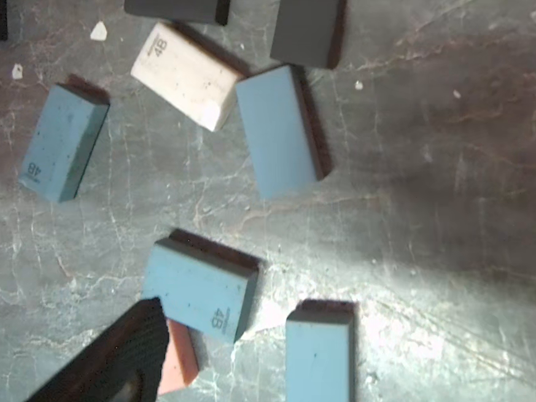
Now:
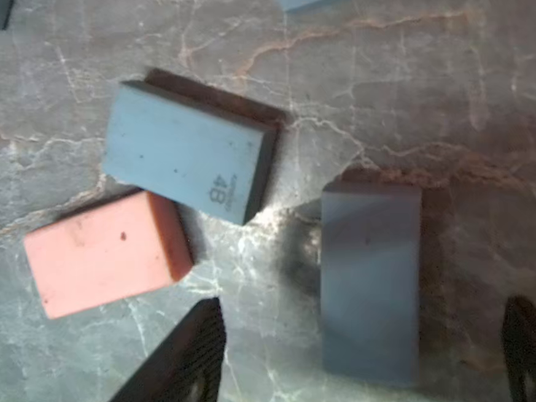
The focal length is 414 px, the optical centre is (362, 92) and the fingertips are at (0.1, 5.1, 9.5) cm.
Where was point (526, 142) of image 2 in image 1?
[419, 283]
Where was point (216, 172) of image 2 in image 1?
[216, 306]
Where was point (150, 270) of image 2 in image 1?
[169, 376]
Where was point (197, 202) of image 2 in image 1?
[203, 327]
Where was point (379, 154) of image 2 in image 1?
[326, 290]
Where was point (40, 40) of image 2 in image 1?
[99, 206]
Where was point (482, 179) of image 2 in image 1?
[393, 309]
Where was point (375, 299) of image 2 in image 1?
[321, 397]
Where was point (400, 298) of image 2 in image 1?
[338, 396]
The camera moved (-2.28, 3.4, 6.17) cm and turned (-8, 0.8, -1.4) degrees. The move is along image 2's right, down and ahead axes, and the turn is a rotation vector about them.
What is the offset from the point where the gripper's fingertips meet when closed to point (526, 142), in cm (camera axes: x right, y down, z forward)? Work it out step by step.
In image 1: (419, 283)
Lens distortion: small
With the camera's turn undone = (419, 283) rotated by (8, -0.8, 1.4) degrees = (407, 218)
Shift in x = 407 − 526 = -119 px
Pixels from centre = 407 − 362 = 45 px
Depth = (focal length × move right − pixels from centre × move ahead) / shift = (414 × (-2.28) − 45 × 6.17) / (-119) = (-943.92 − 277.65) / (-119) = -1221.57 / (-119) = 10.3 cm
Right of the camera = (x − centre x) × depth / focal length = (526 − 362) × 10.3 / 414 = 4.1 cm
Down from the camera = (y − centre y) × depth / focal length = (142 − 92) × 10.3 / 414 = 1.2 cm
From the fingertips = (right, down, depth) − fingertips = (4.1, 1.2, 10.3) − (0.1, 5.1, 9.5) = (4.0, -3.9, 0.8) cm
Between the fingers? no
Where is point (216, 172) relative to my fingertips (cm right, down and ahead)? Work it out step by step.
In image 1: (216, 306)
Lens distortion: small, but non-square pixels can throw off triangulation
Depth by eye ≈ 10.8 cm
Right of the camera = (x − centre x) × depth / focal length = (216 − 362) × 10.8 / 414 = -3.8 cm
Down from the camera = (y − centre y) × depth / focal length = (172 − 92) × 10.8 / 414 = 2.1 cm
From the fingertips = (right, down, depth) − fingertips = (-3.8, 2.1, 10.8) − (0.1, 5.1, 9.5) = (-3.9, -3.0, 1.3) cm
Between the fingers? no
